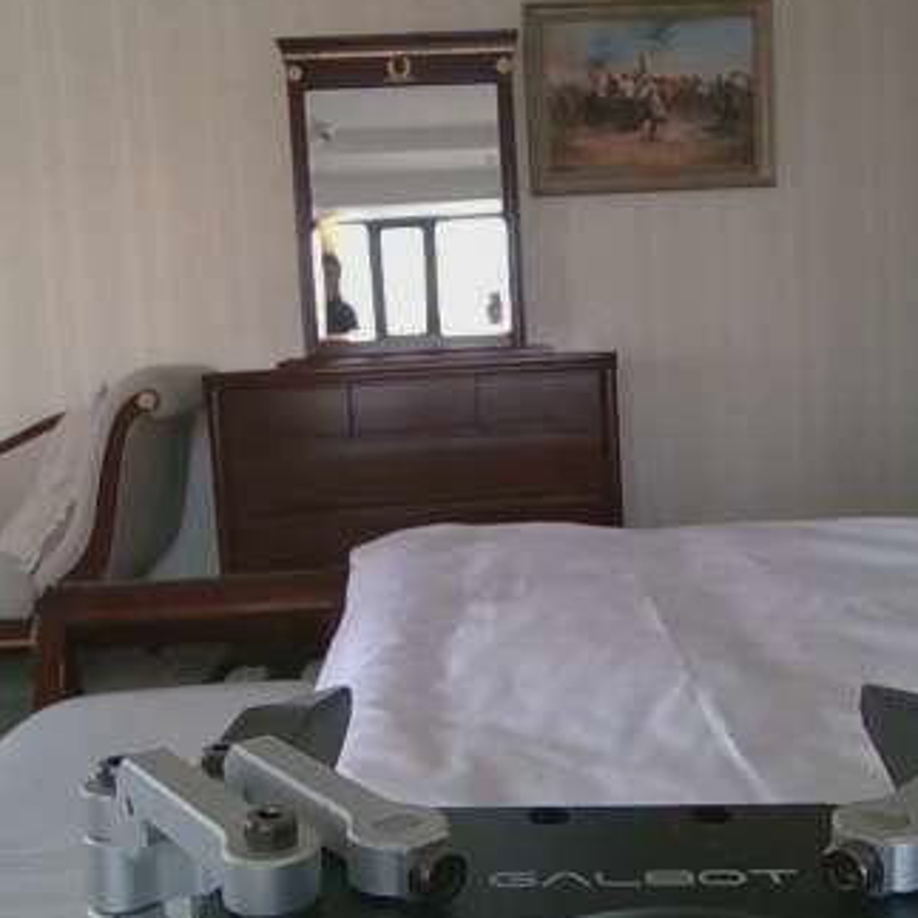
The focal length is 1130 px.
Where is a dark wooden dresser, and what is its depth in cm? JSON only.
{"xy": [336, 453], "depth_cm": 317.3}
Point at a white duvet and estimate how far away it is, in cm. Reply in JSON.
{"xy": [521, 663], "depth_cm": 104.9}
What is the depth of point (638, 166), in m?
3.628
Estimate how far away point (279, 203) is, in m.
3.546
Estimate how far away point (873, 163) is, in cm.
369.8
